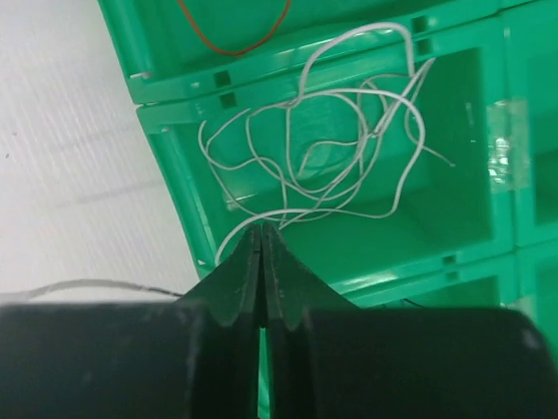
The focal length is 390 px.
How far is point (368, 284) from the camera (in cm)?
20.9
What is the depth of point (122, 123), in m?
0.252
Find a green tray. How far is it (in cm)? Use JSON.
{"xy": [554, 75], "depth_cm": 25.2}
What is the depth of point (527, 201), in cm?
19.4
